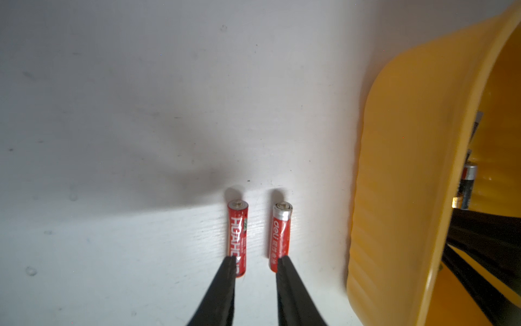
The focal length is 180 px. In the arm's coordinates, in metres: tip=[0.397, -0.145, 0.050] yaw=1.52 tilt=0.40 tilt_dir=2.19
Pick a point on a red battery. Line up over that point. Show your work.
Red battery: at (237, 206)
Spot straight below the gripper: (246, 236)
Gap right in the image ≈ -0.005 m
Gap up in the image ≈ 0.019 m
Image right, in the arm's axes = (cos(yaw), sin(yaw)) = (cos(1.52), sin(1.52)) = (0.051, 0.999)
Image up, in the arm's axes = (-sin(yaw), cos(yaw)) = (-0.999, 0.051)
Move = gap right * image right + gap up * image up = -0.005 * (0.051, 0.999) + 0.019 * (-0.999, 0.051) = (-0.019, -0.004) m
Goal = tip + move = (0.397, -0.145) + (-0.019, -0.004) = (0.378, -0.149) m
Distance to move = sqrt((-0.019)^2 + (-0.004)^2) = 0.019 m
Lined up to begin with (within 0.02 m)? 0.019 < 0.02, so yes
